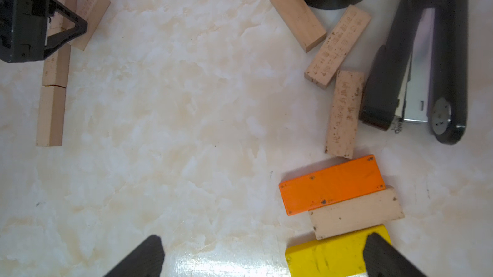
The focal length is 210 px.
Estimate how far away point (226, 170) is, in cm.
22.9
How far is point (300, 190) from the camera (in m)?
0.197
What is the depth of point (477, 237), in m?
0.174
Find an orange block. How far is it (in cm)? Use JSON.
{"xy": [352, 179], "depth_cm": 18.7}
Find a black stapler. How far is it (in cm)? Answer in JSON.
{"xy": [415, 89], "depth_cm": 17.5}
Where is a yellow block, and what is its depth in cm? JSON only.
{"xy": [321, 261], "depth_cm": 18.5}
